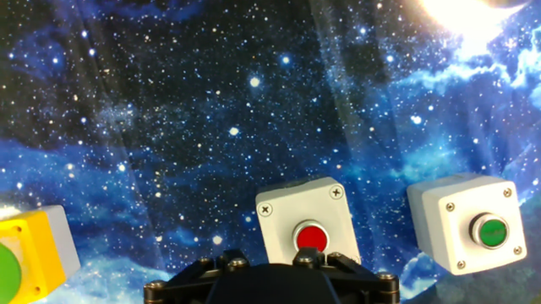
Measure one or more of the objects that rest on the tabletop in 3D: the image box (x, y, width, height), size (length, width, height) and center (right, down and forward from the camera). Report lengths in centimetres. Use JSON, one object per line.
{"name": "white box with green button", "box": [407, 173, 120, 102], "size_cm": [7.7, 7.3, 8.7], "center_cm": [18.1, 6.3, 36.0]}

